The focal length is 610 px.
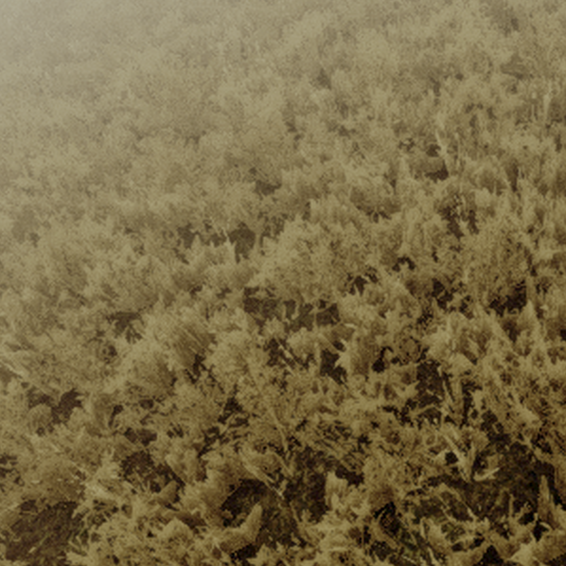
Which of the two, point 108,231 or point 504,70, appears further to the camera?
point 504,70

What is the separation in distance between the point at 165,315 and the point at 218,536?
1538 millimetres

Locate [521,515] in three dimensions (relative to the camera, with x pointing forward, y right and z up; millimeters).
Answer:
(2975, 1202, -1154)

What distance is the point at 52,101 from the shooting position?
7.28 metres

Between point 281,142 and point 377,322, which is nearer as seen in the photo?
point 377,322

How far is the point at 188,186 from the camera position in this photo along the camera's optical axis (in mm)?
5429

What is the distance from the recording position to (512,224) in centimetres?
357

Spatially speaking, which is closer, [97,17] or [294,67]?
[294,67]

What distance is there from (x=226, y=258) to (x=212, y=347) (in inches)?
33.7

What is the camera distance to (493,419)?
3.36m

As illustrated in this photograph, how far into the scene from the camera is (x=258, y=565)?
2983 millimetres

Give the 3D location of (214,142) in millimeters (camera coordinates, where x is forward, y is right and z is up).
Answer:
(5925, -632, 1380)

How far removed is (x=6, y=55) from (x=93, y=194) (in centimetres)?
487

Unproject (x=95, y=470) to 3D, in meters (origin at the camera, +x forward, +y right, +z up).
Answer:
(3.84, -1.09, -1.11)

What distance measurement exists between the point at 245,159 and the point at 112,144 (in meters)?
1.58

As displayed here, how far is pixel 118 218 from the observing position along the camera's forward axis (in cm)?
561

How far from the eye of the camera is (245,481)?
365 centimetres

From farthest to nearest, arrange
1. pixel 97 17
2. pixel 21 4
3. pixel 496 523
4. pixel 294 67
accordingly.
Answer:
pixel 21 4, pixel 97 17, pixel 294 67, pixel 496 523

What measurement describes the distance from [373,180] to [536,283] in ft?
4.84

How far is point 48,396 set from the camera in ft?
15.3

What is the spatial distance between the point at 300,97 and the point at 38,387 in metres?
3.55

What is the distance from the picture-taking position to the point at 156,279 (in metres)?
4.76

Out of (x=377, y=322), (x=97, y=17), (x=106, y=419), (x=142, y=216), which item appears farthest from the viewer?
(x=97, y=17)
